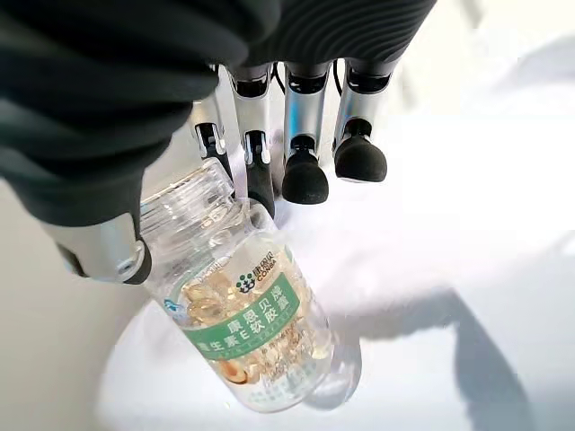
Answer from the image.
sensor-to-point at (165, 250) distance = 8.0 cm
the point at (209, 241) z-depth = 8.1 cm
bottle pixel = (247, 314)
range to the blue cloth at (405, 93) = not found
